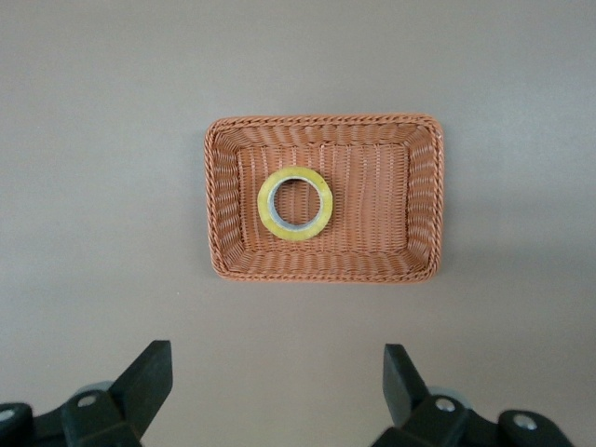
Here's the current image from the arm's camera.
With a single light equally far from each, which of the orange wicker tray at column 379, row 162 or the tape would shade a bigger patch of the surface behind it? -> The orange wicker tray.
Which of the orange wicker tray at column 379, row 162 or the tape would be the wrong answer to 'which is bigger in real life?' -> The tape.
